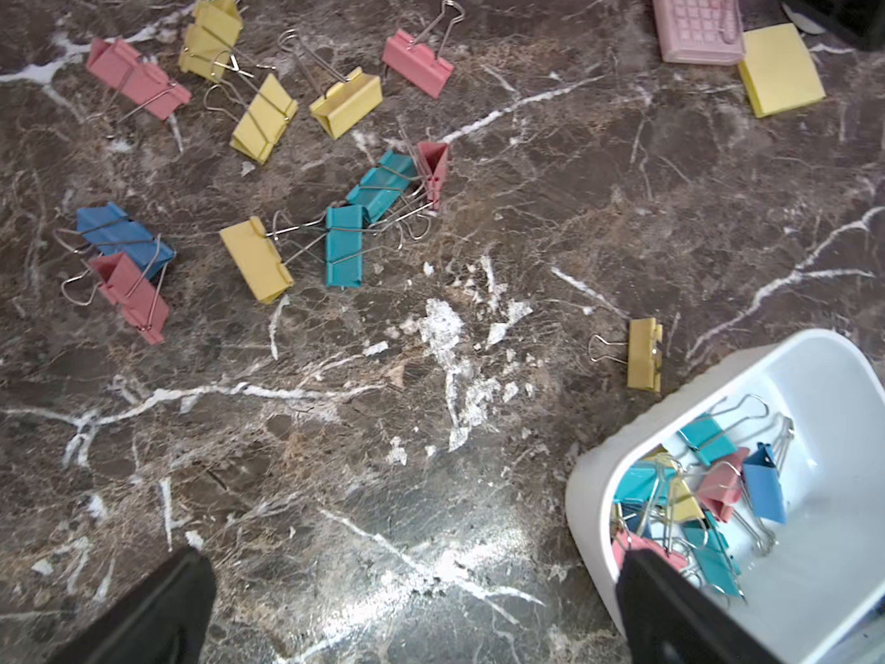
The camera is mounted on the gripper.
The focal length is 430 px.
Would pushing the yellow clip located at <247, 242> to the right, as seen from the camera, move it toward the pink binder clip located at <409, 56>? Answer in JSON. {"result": "yes"}
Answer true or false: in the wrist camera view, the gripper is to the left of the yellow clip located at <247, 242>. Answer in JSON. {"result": "false"}
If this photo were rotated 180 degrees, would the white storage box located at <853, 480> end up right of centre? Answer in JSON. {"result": "no"}
